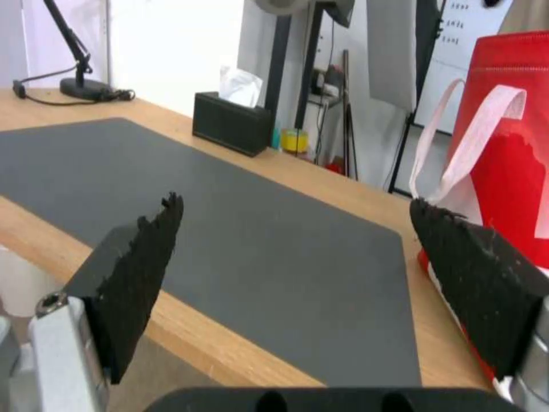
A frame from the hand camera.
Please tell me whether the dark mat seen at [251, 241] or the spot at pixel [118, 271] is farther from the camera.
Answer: The dark mat seen at [251, 241].
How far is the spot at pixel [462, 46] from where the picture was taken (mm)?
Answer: ~2267 millimetres.
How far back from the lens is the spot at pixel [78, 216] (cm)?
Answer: ~40.6 centimetres.
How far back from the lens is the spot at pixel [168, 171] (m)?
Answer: ~0.583 metres.
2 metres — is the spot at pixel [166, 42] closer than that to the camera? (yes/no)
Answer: Yes.
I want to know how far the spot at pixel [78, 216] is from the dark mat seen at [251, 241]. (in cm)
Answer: ~25.9 centimetres.
